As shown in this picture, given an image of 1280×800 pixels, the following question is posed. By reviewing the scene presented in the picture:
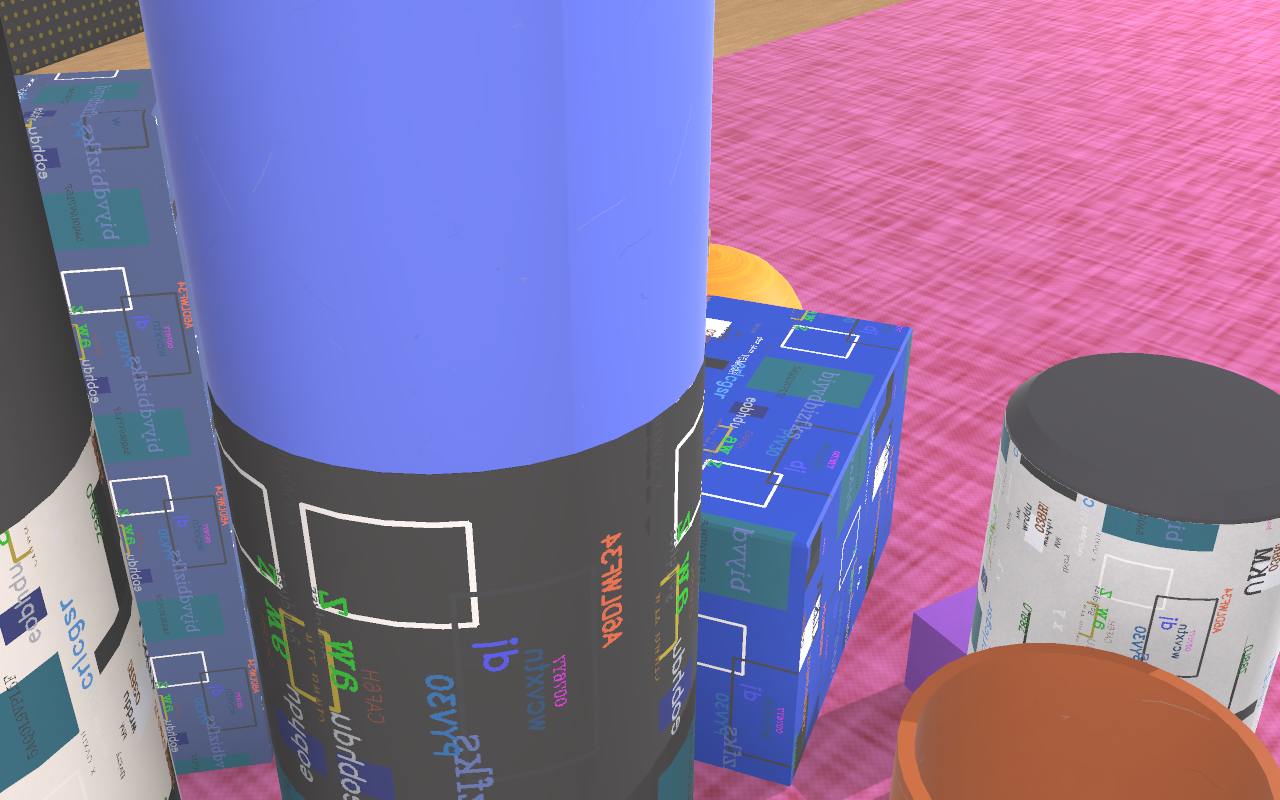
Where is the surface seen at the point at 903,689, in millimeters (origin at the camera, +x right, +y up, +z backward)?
(77, -84, -389)

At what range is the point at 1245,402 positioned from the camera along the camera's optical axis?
0.29 metres

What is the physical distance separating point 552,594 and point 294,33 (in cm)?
9.7

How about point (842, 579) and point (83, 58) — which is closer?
point (842, 579)

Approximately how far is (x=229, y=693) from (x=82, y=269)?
0.400 feet

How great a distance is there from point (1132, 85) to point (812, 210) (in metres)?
0.34

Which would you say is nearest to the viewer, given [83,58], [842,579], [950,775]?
[950,775]

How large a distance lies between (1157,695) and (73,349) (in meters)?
0.20

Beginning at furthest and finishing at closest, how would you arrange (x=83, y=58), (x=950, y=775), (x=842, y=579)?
(x=83, y=58)
(x=842, y=579)
(x=950, y=775)

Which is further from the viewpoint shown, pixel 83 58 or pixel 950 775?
pixel 83 58

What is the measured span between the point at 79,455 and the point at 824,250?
1.650ft

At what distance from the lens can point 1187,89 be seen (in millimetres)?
911

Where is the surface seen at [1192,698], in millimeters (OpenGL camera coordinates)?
(104, -56, -252)

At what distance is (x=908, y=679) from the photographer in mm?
388

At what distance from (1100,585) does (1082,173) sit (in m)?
0.55

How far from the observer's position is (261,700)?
35.2cm

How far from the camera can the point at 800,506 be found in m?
0.33

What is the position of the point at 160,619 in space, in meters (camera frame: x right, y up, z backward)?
(-0.119, -0.055, -0.334)

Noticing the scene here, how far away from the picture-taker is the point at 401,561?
21.1 cm

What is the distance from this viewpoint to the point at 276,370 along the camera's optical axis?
201 millimetres

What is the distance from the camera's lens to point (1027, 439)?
11.04 inches

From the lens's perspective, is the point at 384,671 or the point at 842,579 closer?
the point at 384,671

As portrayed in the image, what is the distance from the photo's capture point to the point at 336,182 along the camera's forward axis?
18.1 centimetres
